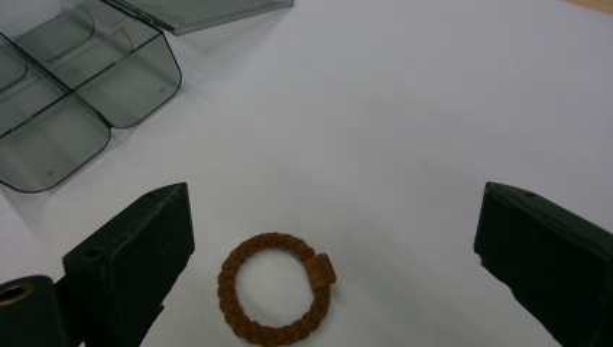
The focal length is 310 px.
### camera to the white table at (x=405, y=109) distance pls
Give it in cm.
Approx. 20.5 cm

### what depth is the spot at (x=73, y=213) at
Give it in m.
Approx. 0.182 m

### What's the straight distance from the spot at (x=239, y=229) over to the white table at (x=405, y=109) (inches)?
Approx. 5.1 in

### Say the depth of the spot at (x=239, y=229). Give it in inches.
Approx. 6.7 in

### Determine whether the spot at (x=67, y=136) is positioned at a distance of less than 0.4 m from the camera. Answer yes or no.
Yes

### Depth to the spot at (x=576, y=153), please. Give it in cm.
Approx. 17.9 cm

